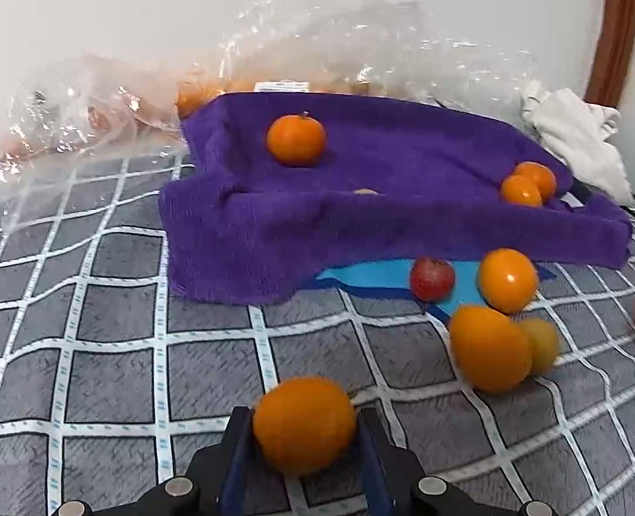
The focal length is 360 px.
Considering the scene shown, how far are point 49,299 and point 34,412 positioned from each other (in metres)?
0.066

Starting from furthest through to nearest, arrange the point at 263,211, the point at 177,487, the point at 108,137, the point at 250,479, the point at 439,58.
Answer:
1. the point at 439,58
2. the point at 108,137
3. the point at 263,211
4. the point at 250,479
5. the point at 177,487

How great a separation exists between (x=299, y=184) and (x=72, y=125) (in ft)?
0.681

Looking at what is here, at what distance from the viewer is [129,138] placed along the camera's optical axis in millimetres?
263

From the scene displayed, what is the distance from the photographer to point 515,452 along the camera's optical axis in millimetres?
114

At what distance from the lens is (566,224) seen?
0.212 meters

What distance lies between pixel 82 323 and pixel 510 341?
18.6 centimetres

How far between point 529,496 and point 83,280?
0.225 meters

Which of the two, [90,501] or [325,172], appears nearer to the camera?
[90,501]

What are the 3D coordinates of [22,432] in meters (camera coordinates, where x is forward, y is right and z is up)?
(0.094, -0.116, -0.061)

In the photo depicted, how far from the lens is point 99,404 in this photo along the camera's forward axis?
11.2 cm

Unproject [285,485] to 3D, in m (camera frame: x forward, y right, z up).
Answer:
(0.100, -0.010, -0.072)

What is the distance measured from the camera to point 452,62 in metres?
0.428

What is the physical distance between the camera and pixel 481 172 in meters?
0.309

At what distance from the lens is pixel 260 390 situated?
0.127 meters

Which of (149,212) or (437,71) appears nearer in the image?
(149,212)

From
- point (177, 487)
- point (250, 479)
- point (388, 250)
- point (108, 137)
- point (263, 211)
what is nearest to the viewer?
point (177, 487)

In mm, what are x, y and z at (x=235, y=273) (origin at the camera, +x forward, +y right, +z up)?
(157, -36, -6)

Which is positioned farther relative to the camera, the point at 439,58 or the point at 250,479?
the point at 439,58

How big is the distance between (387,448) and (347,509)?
0.030 meters

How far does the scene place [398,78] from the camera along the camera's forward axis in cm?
40.7

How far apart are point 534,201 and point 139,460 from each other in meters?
0.294

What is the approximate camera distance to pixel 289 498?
0.096m
